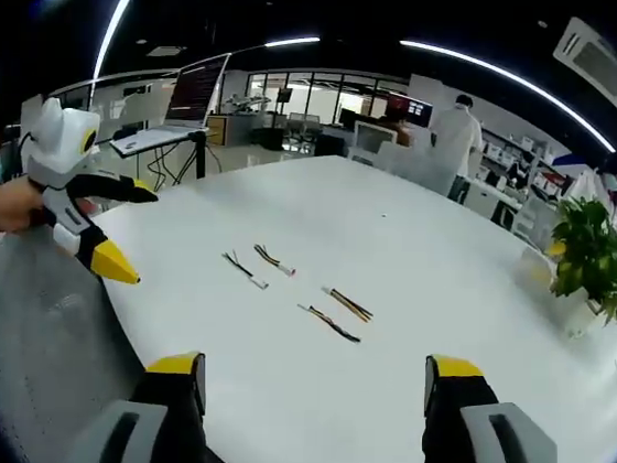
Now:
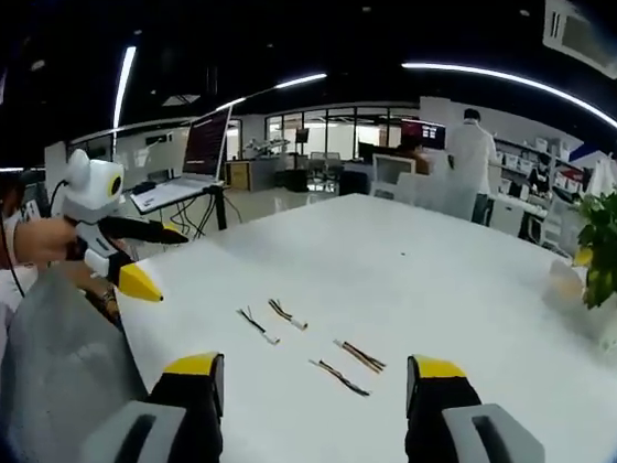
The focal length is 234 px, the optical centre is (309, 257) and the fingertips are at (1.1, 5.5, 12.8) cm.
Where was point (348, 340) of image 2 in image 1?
[336, 289]
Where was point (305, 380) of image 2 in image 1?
[294, 325]
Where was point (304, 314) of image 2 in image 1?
[290, 262]
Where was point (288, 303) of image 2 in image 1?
[273, 250]
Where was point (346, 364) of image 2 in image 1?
[335, 310]
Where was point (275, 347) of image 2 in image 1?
[264, 291]
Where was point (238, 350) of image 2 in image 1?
[225, 293]
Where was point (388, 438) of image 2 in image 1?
[380, 384]
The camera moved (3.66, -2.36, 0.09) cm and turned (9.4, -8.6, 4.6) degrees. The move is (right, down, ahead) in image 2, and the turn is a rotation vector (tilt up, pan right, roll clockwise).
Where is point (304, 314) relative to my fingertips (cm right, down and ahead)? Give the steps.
Match in image 1: (290, 262)
Lens distortion: small
With the camera's turn undone = (290, 262) rotated by (-9.4, 8.6, -4.6) degrees = (327, 301)
Disparity in x = 327 - 304 = 23 px
Pixels from centre = 327 - 309 = 18 px
Depth = (focal length · move right - pixels from centre · move ahead) / disparity = (234 · 3.66 - 18 · 0.09) / 23 = (856.44 - 1.62) / 23 = 854.82 / 23 = 37.2 cm
Right of the camera ≈ -0.7 cm
Down from the camera ≈ 9.3 cm
Offset = (right, down, depth) - fingertips = (-0.7, 9.3, 37.2) - (1.1, 5.5, 12.8) = (-1.8, 3.8, 24.4) cm
Would the fingertips close on that exact spot? no
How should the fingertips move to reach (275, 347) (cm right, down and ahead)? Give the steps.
Match in image 1: (264, 291)
Lens distortion: small
With the camera's turn undone = (264, 291) rotated by (-9.4, 8.6, -4.6) degrees = (303, 333)
Disparity in x = 303 - 275 = 28 px
Pixels from centre = 303 - 309 = -6 px
Depth = (focal length · move right - pixels from centre · move ahead) / disparity = (234 · 3.66 - (-6) · 0.09) / 28 = (856.44 - (-0.54)) / 28 = 856.98 / 28 = 30.6 cm
Right of the camera ≈ -4.6 cm
Down from the camera ≈ 12.6 cm
Offset = (right, down, depth) - fingertips = (-4.6, 12.6, 30.6) - (1.1, 5.5, 12.8) = (-5.7, 7.1, 17.8) cm
Would the fingertips close on that exact spot? no
